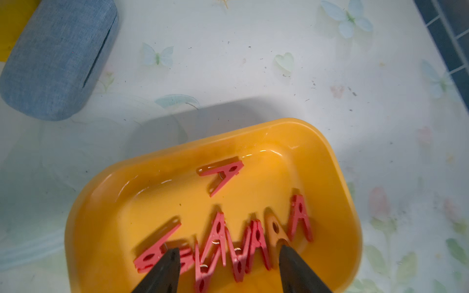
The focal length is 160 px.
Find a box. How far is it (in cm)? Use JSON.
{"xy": [330, 156], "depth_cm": 16.8}
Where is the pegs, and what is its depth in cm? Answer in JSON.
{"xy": [218, 227], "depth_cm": 19.4}
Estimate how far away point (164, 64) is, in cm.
22.2
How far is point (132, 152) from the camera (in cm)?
19.5
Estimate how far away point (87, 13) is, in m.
0.175
